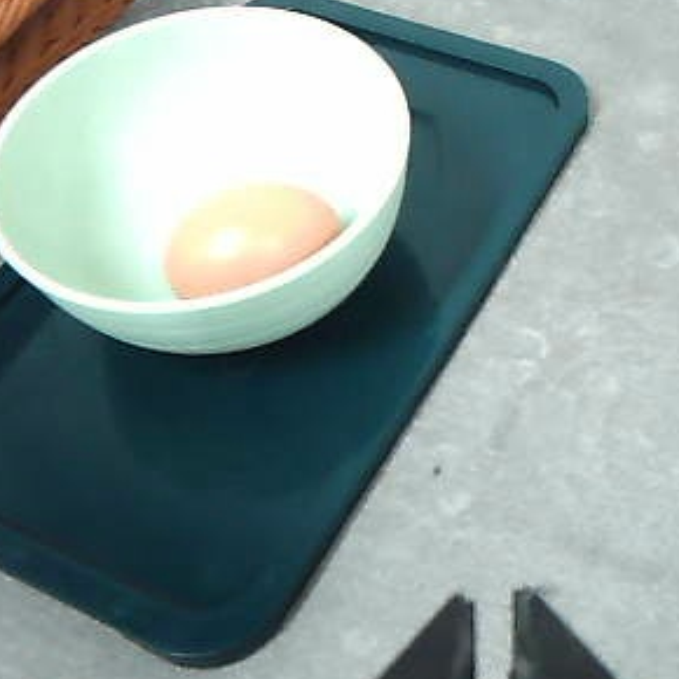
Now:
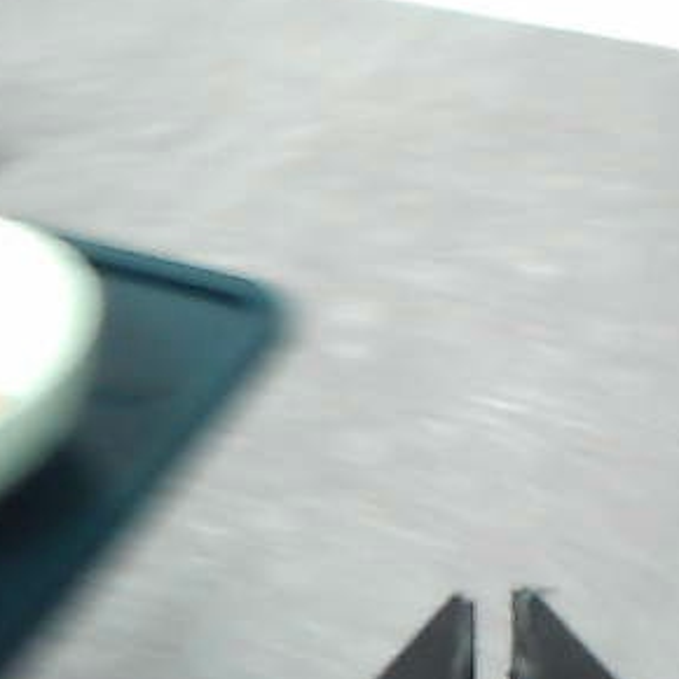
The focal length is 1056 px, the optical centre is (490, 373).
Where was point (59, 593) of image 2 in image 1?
[404, 389]
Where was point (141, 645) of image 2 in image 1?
[476, 440]
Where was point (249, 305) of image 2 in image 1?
[548, 89]
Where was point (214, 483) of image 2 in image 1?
[527, 284]
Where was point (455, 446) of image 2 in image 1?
out of view
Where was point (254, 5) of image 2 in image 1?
out of view
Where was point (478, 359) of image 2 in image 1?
out of view
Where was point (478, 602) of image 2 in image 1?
out of view
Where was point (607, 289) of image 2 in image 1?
out of view
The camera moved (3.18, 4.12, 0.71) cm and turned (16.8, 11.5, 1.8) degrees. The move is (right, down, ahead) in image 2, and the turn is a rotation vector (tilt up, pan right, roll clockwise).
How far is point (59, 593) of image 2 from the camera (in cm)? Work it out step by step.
Same point in image 1: (404, 389)
Lens distortion: small
Without the rotation = (404, 389) rotated by (-16.8, -11.5, -1.8) degrees = (178, 724)
Parallax in y = 724 − 593 = 131 px
Pixels from centre = 724 − 373 = 351 px
Depth = (focal length × move down − pixels from centre × move ahead) / parallax = (1056 × 4.12 − 351 × 0.71) / 131 = (4350.72 − 249.21) / 131 = 4101.51 / 131 = 31.3 cm
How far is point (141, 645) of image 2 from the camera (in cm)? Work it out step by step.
Same point in image 1: (476, 440)
Lens distortion: small
Without the rotation = (476, 440) rotated by (-16.8, -11.5, -1.8) degrees = (258, 777)
Parallax in y = 777 − 645 = 132 px
Pixels from centre = 777 − 373 = 404 px
Depth = (focal length × move down − pixels from centre × move ahead) / parallax = (1056 × 4.12 − 404 × 0.71) / 132 = (4350.72 − 286.84) / 132 = 4063.88 / 132 = 30.8 cm
